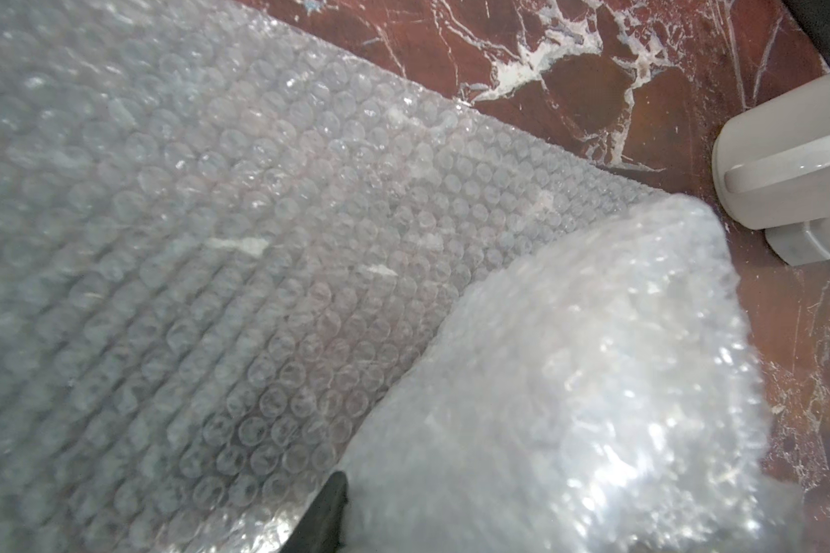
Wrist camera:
Determine whether the white mug is within 100 mm of the end-effector fingertips. (yes/no)
Answer:
no
